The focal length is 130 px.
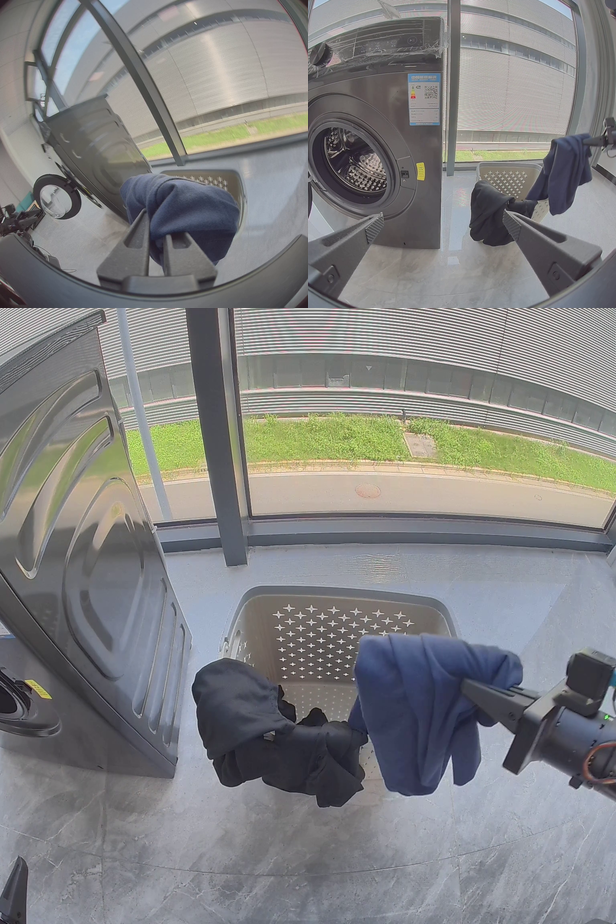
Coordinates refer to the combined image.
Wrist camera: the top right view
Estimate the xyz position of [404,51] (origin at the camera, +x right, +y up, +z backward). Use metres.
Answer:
(-0.101, 0.194, -0.182)

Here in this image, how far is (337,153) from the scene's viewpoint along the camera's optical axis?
0.46 m

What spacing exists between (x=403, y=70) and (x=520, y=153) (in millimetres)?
1412

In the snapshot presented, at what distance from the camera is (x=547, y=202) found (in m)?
0.48

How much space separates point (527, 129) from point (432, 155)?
1246 mm

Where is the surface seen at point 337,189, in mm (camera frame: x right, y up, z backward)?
(-454, -141, -332)

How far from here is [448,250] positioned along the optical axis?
1.777 feet

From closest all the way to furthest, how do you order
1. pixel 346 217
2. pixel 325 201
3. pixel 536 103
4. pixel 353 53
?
pixel 353 53 → pixel 325 201 → pixel 346 217 → pixel 536 103

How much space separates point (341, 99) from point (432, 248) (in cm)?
68.7

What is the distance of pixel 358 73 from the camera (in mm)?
184

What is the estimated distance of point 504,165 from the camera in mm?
674

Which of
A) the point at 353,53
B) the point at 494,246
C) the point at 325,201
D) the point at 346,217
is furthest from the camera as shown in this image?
the point at 494,246

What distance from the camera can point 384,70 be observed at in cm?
19.6

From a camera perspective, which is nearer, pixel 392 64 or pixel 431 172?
pixel 392 64

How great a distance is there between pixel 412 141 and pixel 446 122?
2.285 feet

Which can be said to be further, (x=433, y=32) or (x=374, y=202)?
(x=374, y=202)

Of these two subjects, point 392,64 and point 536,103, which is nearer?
point 392,64

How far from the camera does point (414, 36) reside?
17.7 cm

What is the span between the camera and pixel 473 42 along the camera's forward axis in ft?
2.63

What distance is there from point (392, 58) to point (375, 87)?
0.07 m

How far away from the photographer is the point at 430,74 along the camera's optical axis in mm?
221

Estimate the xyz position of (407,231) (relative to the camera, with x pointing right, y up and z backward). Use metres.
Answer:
(-0.203, -0.304, -0.423)

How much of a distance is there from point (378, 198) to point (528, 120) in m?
1.37
